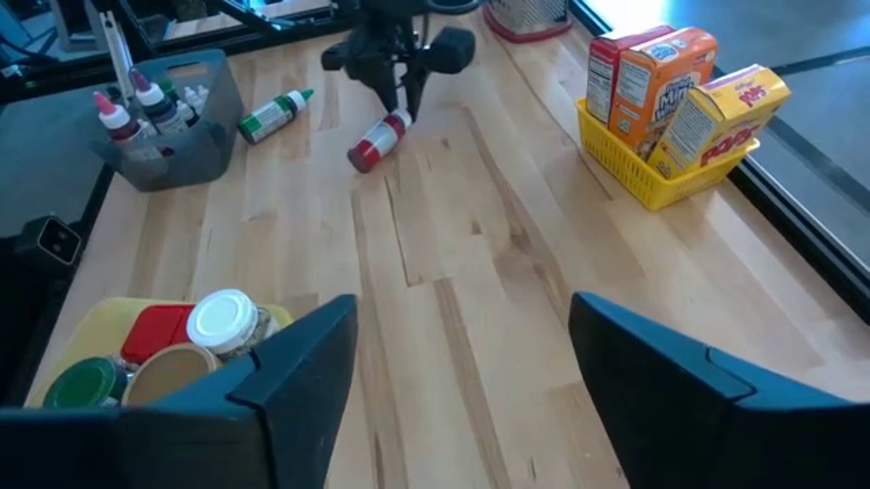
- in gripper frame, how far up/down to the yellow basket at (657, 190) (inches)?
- 1.9 in down
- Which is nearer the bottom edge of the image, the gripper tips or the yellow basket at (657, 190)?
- the gripper tips
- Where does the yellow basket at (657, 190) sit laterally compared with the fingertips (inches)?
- 8.1 in right
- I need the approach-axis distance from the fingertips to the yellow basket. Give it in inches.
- 12.6 in
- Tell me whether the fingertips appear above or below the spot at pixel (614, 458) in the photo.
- above
